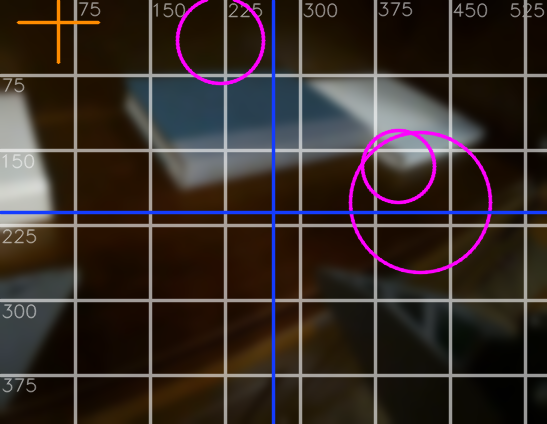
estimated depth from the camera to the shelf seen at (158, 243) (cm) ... 25.5
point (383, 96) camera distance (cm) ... 55.4
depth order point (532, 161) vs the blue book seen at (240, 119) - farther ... point (532, 161)
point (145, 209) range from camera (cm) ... 27.5
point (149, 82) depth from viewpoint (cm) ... 36.9
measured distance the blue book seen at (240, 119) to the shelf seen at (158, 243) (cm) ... 16.5
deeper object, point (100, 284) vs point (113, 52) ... point (113, 52)
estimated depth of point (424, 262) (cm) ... 34.5
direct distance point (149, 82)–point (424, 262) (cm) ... 32.6
